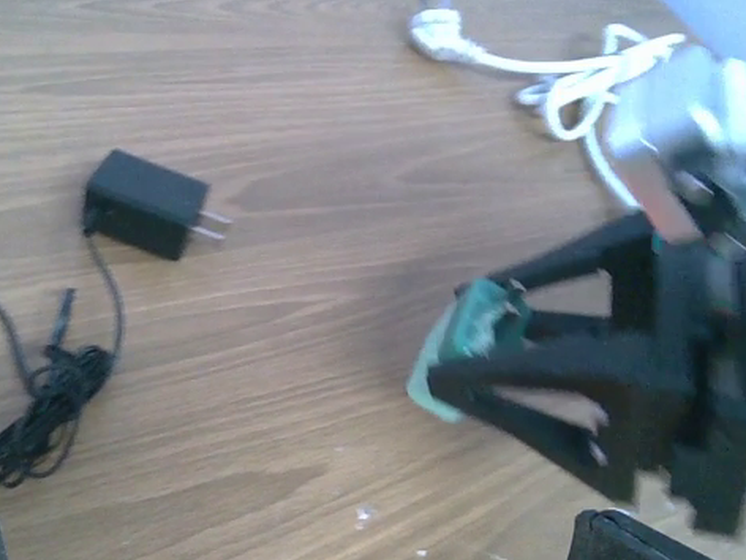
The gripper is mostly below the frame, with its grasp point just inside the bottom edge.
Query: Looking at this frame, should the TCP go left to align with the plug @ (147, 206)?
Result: Yes
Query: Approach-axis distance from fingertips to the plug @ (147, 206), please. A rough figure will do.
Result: Approx. 0.20 m
